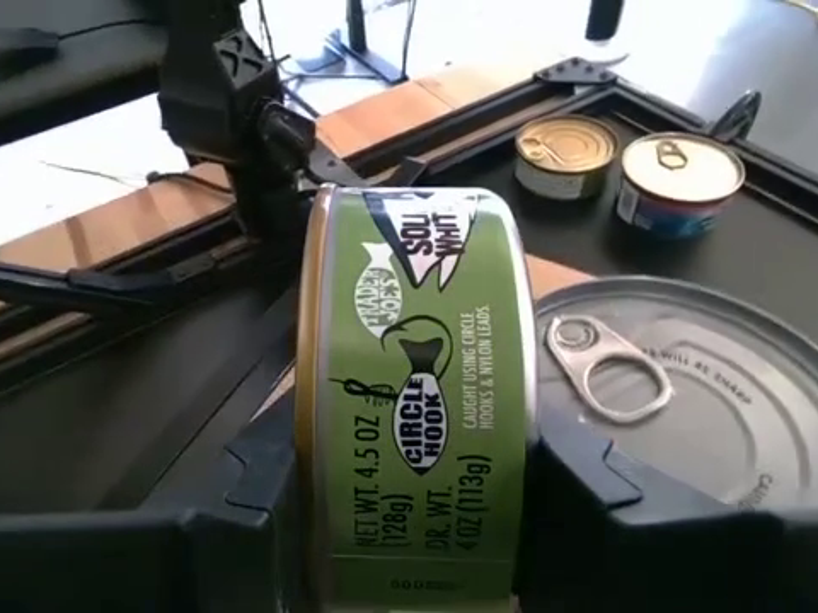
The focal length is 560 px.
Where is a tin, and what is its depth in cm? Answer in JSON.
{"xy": [416, 334], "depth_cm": 8.1}
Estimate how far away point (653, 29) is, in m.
2.441
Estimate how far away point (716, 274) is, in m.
0.409
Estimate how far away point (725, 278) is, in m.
0.407
